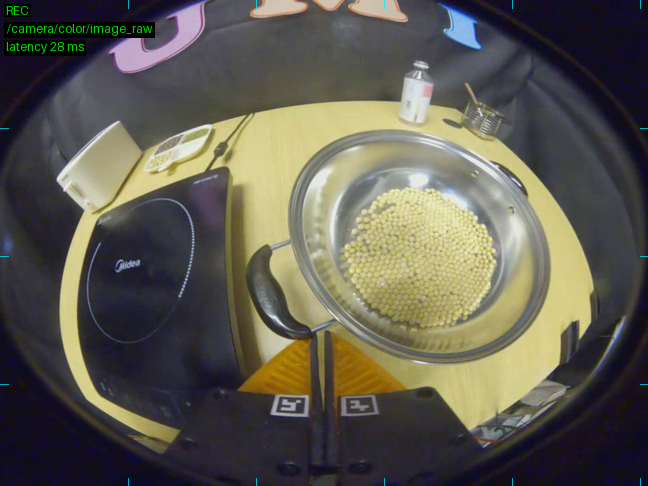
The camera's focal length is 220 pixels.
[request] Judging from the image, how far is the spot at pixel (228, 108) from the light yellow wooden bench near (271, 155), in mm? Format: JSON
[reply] {"answer_mm": 268}
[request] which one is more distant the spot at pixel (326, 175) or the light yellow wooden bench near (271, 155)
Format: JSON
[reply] {"answer": "light yellow wooden bench near (271, 155)"}
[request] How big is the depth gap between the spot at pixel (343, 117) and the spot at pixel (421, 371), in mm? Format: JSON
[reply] {"answer_mm": 244}
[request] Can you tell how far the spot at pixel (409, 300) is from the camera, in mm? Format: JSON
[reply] {"answer_mm": 198}
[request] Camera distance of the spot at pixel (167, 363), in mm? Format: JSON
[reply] {"answer_mm": 120}
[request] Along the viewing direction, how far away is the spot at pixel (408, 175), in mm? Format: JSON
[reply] {"answer_mm": 260}
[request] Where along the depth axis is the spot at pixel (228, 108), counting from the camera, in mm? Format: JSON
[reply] {"answer_mm": 400}
